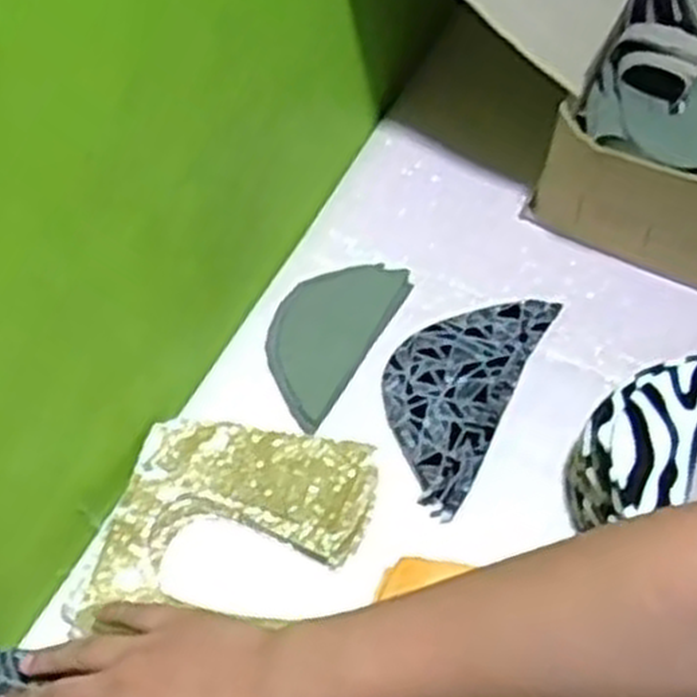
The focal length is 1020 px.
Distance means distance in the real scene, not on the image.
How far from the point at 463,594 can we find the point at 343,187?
0.336 meters

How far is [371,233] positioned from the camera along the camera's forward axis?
0.656 metres

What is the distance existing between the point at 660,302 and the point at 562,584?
30.4 cm

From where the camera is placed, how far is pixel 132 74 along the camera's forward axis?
1.499ft

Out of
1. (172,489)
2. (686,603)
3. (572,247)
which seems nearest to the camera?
(686,603)

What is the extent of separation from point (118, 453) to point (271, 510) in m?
0.088

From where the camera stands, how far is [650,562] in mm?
342

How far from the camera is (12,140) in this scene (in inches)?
15.67

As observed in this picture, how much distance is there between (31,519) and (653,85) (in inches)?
18.31

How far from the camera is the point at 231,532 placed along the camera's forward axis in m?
0.563

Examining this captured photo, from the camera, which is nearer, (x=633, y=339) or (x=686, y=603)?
(x=686, y=603)

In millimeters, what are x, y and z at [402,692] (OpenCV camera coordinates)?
(21, 129, 385)

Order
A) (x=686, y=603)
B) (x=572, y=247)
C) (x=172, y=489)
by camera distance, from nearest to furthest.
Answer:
(x=686, y=603), (x=172, y=489), (x=572, y=247)

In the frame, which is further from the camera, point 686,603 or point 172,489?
point 172,489

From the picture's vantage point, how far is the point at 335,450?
569 millimetres

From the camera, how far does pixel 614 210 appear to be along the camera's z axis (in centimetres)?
59.5

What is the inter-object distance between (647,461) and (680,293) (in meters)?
0.167

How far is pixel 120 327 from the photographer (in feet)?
1.698

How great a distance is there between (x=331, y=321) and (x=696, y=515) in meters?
0.313

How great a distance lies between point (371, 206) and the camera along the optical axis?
0.659 metres

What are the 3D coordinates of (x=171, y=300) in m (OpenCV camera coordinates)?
(-0.095, -0.026, 0.556)

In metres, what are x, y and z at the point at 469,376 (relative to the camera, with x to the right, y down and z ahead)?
(0.071, 0.016, 0.589)
